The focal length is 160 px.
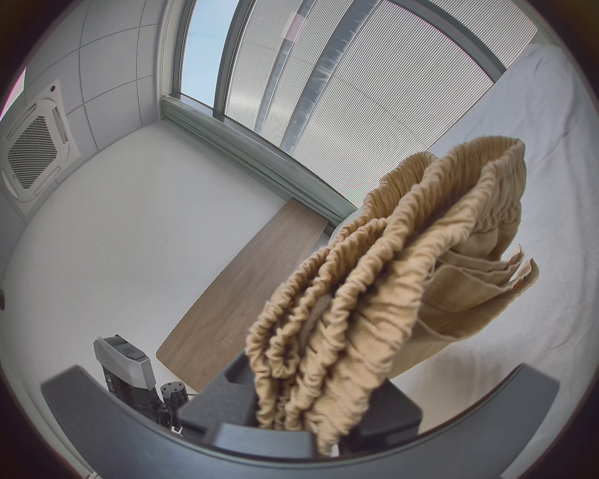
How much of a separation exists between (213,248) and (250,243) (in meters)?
0.259

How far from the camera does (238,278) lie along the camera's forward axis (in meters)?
0.941

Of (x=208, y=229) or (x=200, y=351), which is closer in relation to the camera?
(x=200, y=351)

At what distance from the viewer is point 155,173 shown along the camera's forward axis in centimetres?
107.0

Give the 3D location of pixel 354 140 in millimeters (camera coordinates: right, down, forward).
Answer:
(378, -671, 960)

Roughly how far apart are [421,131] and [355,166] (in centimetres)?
50.4

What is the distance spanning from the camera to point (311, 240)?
4.133 feet

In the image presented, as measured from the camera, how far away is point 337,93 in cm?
79.9

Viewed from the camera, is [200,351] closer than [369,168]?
Yes

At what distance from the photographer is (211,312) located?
793 mm

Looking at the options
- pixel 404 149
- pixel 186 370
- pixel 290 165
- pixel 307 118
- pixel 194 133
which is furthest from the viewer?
pixel 194 133

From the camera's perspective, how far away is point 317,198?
1.278 m

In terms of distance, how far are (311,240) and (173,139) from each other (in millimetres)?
1810

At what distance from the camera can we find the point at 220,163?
4.548 ft

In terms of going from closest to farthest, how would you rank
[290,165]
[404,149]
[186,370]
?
1. [186,370]
2. [404,149]
3. [290,165]

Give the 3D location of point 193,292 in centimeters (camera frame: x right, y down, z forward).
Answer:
(-63.1, 31.7, 83.6)

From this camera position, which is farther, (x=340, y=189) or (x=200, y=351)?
(x=340, y=189)

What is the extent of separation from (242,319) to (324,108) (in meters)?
1.432

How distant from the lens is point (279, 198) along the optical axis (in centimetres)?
145.6

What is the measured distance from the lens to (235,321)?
0.816m

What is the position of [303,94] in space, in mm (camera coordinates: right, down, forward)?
(28, -1021, 895)

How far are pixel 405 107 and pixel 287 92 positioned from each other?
809 mm
